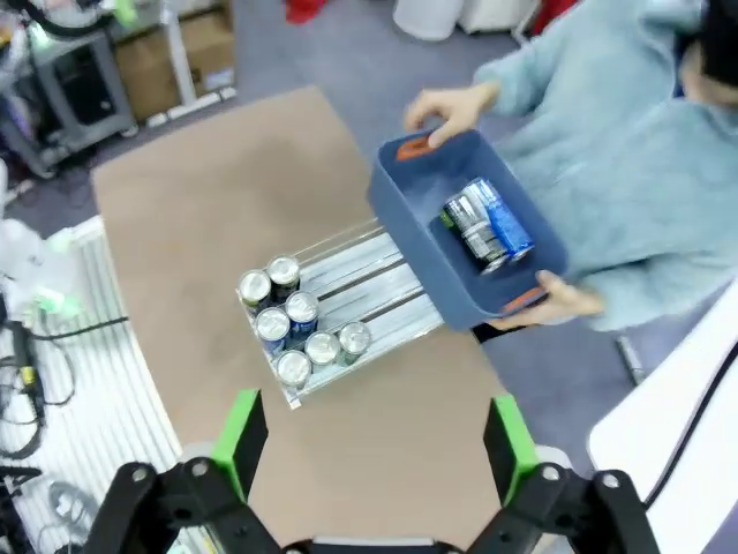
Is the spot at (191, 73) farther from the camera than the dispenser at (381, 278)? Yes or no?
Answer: yes
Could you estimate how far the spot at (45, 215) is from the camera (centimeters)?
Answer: About 157.5 centimeters.
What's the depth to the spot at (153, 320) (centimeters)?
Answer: I'd say 72.1 centimeters.
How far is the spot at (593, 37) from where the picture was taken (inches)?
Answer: 18.4 inches or so.
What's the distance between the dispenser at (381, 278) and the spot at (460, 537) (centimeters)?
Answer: I get 52.9 centimeters.
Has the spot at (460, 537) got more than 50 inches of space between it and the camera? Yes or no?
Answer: no
